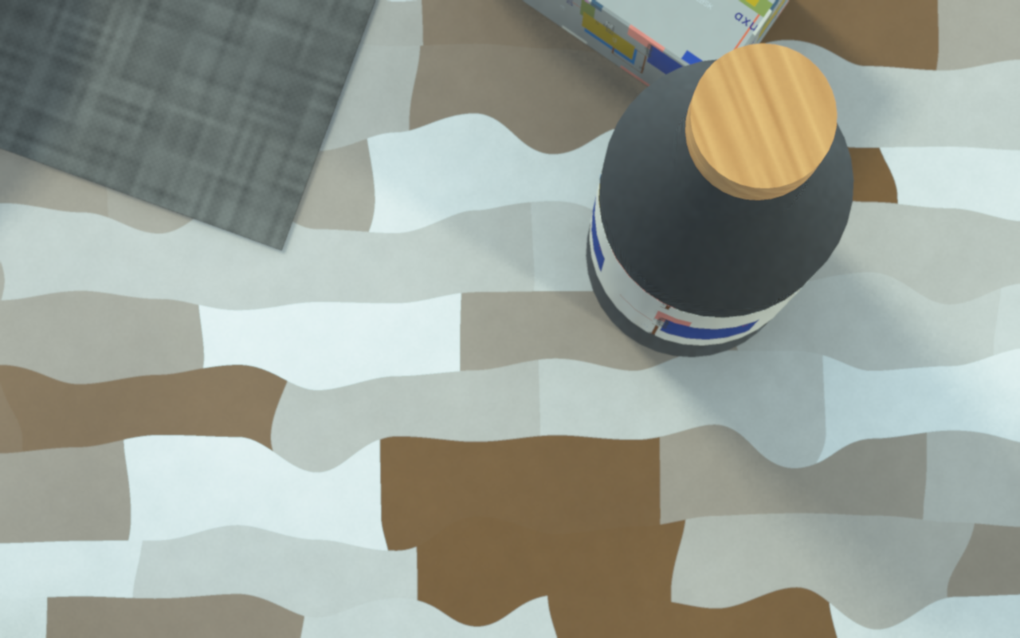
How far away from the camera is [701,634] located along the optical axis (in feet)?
2.564

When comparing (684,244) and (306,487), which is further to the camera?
(306,487)

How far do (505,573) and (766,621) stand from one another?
7.6 cm

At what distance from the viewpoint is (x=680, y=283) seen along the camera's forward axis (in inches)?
25.42

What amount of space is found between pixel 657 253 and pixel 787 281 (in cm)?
3.2

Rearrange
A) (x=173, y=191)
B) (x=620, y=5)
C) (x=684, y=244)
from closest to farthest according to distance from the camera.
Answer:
(x=684, y=244) < (x=620, y=5) < (x=173, y=191)

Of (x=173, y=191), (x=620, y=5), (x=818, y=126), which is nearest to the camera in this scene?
(x=818, y=126)

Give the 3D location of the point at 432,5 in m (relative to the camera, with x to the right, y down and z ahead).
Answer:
(-0.023, -0.091, 0.799)

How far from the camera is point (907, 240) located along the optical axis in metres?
0.793

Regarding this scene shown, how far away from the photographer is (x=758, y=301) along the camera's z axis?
0.650m

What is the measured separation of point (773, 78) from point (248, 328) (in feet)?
0.874

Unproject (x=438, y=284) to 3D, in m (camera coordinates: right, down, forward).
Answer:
(-0.021, -0.010, 0.791)

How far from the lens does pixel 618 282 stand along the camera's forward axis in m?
0.705

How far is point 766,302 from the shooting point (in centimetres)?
65.4

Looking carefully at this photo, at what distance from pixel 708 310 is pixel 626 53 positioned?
0.134 m

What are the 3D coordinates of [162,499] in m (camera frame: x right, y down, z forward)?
(-0.099, 0.052, 0.785)

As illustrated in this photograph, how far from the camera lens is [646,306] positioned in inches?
27.57

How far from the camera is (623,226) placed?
0.647 metres

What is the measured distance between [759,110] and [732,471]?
0.788ft

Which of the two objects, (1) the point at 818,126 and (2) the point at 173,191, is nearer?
(1) the point at 818,126

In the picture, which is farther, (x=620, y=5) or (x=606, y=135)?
(x=606, y=135)

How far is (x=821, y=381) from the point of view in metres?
0.789

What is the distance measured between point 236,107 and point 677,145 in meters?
0.227
